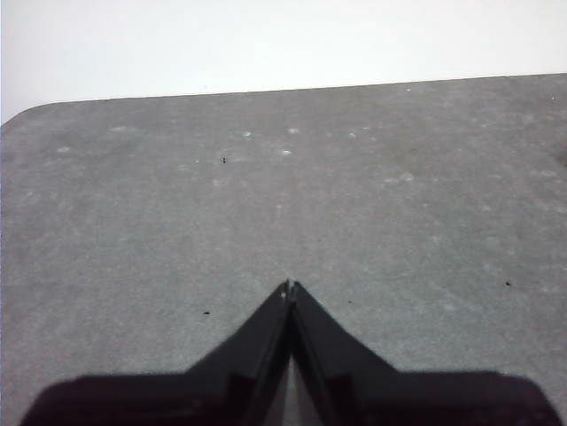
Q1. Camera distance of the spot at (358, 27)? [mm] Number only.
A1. 688

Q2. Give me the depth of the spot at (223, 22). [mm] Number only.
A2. 664

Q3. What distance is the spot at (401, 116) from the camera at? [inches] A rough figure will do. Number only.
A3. 24

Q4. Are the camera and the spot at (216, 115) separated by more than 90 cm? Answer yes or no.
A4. No.

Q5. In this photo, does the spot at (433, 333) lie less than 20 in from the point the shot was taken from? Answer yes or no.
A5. Yes.

